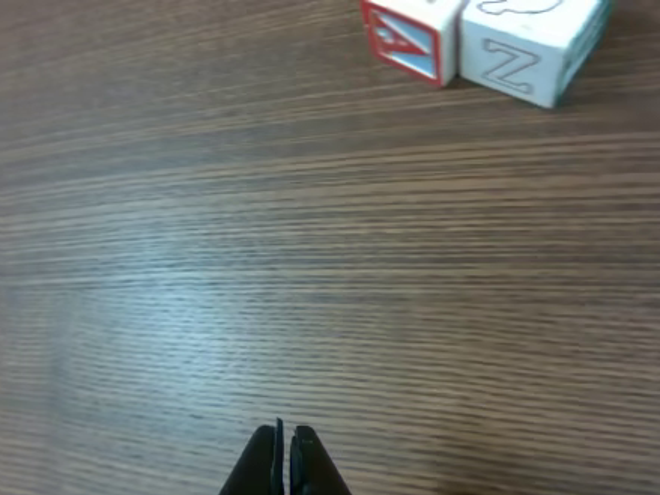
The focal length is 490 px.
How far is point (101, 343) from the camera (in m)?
0.186
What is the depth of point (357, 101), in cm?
17.3
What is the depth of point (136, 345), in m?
0.181
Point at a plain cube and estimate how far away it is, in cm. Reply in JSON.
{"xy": [528, 38], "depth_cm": 12.8}
